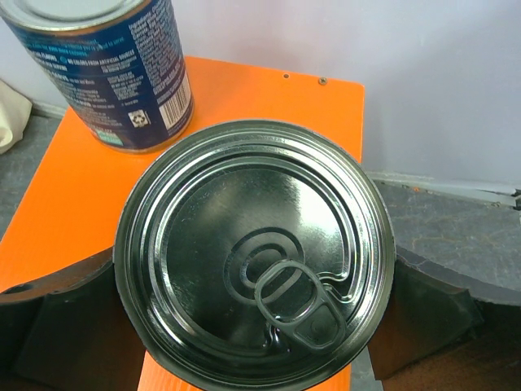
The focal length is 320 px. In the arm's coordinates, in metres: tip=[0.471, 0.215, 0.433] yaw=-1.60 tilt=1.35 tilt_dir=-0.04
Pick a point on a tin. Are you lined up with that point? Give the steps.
Tin: at (254, 248)
Spot straight below the gripper: (256, 232)
Error right in the image ~ -0.002 m
Error up in the image ~ -0.022 m
Image right, in the arm's axes = (cos(yaw), sin(yaw)) = (cos(-1.60), sin(-1.60)) = (-0.029, -1.000)
Image up, in the arm's axes = (-sin(yaw), cos(yaw)) = (1.000, -0.029)
Move = error right * image right + error up * image up = -0.002 * (-0.029, -1.000) + (-0.022) * (1.000, -0.029) = (-0.022, 0.003) m
Goal = tip + move = (0.471, 0.215) + (-0.022, 0.003) = (0.449, 0.218) m
Length of the move = sqrt((-0.022)**2 + 0.003**2) = 0.022 m
Lined up (within 0.02 m)? 0.022 >= 0.02, so no
